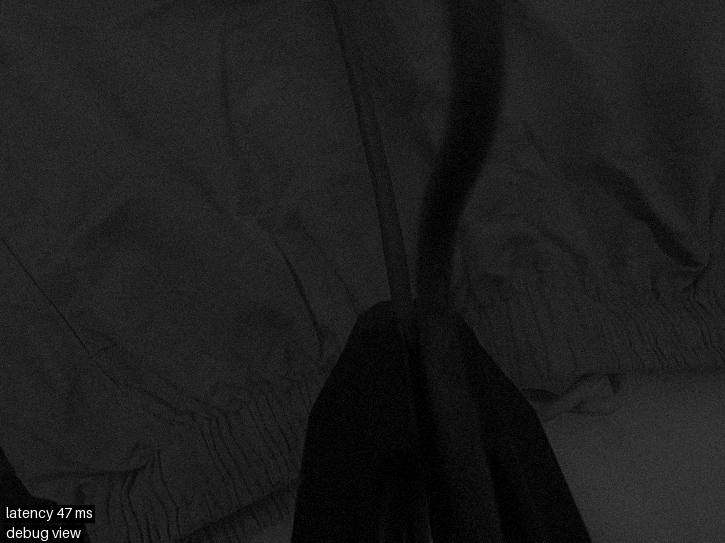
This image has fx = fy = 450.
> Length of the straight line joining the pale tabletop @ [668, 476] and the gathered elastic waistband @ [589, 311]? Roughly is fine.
3 inches
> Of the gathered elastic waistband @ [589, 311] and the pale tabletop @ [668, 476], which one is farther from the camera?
the pale tabletop
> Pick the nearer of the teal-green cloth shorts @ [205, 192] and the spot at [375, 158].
the spot at [375, 158]
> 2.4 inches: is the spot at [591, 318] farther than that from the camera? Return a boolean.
true
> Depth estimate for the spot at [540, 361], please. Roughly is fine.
4 inches
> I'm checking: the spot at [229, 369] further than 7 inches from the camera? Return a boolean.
false
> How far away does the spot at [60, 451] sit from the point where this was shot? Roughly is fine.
4 inches
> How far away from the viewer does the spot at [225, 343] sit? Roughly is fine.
4 inches
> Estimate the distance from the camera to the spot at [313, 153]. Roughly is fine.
5 inches
